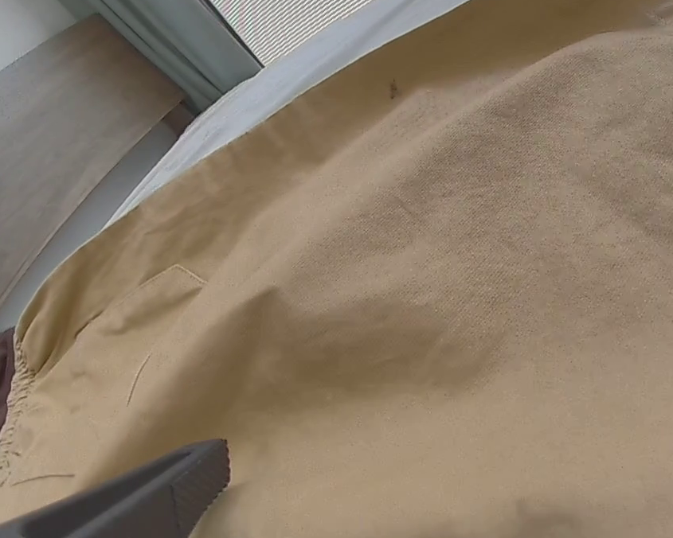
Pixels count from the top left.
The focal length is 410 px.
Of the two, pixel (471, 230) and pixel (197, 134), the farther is pixel (197, 134).
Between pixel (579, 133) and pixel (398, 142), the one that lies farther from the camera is pixel (398, 142).
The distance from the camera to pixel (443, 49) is 17 centimetres.
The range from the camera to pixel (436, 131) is 12 centimetres.
